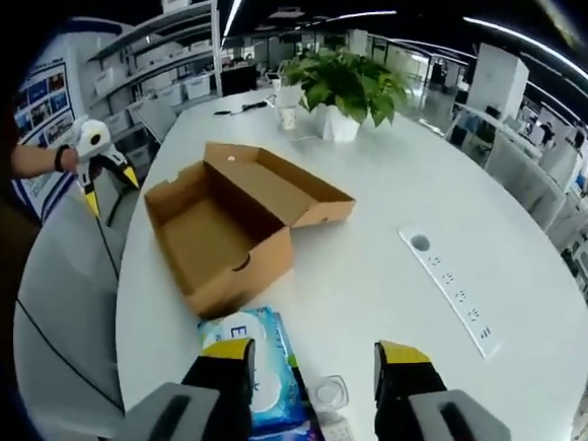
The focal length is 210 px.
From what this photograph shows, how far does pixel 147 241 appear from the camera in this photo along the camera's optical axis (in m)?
0.392

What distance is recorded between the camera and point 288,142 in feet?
2.160

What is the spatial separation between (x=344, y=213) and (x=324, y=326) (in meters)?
0.193

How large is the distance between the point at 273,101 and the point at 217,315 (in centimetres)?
111.3

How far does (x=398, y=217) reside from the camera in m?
0.400

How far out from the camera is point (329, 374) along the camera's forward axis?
8.34 inches

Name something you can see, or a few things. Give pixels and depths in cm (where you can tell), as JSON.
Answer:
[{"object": "blue wipes pack", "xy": [265, 381], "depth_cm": 16.0}, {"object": "clear bottle", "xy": [333, 395]}]

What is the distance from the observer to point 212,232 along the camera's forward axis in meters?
0.391

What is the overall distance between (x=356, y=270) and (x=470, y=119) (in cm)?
431.5

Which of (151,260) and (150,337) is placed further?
(151,260)

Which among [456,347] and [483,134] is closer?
[456,347]

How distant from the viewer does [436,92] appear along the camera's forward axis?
3.951 m

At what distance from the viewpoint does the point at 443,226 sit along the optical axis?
378 mm

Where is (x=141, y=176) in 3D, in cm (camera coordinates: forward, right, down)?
(197.8, -176.2, -54.9)

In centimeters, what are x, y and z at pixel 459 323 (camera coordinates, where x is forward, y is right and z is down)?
(23.0, 25.8, 15.6)

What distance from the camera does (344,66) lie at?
45.7 centimetres

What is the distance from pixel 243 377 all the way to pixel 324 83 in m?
0.611

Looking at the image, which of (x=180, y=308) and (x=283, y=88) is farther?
(x=283, y=88)
